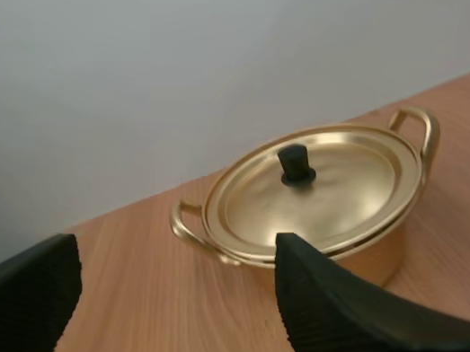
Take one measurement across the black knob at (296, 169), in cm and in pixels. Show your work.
Physical size: about 3.1 cm
Opposite edges: (289, 147), (301, 185)
Size in the image = sqrt((301 - 289)^2 + (185 - 147)^2) = 40 px
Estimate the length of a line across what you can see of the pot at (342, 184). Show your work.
Physical size: about 16.2 cm
Opposite edges: (188, 242), (423, 189)
Size in the image = sqrt((423 - 188)^2 + (242 - 189)^2) = 241 px
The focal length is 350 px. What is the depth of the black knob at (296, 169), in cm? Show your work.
Depth = focal length * physical size / size in the image = 350 * 3.1 / 40 = 27.1 cm
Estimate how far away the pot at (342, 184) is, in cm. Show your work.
Depth = focal length * physical size / size in the image = 350 * 16.2 / 241 = 23.5 cm
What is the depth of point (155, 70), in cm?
44.2
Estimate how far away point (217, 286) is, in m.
0.32
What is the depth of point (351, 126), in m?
0.31
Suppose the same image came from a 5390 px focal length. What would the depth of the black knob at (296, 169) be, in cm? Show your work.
Depth = focal length * physical size / size in the image = 5390 * 3.1 / 40 = 417.7 cm
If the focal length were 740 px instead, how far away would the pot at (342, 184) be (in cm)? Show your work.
Depth = focal length * physical size / size in the image = 740 * 16.2 / 241 = 49.7 cm
